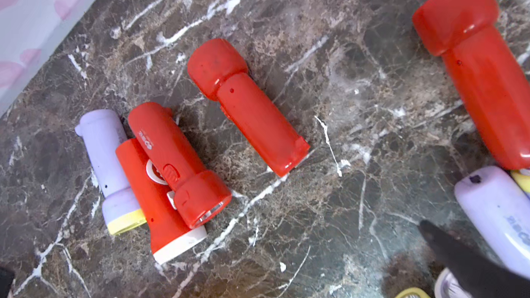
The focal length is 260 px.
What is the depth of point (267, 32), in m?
0.230
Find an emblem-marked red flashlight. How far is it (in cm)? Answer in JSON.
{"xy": [202, 195], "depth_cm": 19.7}
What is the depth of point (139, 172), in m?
0.218
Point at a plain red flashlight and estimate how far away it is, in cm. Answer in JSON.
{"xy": [455, 18], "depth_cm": 14.9}
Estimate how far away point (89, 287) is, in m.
0.266
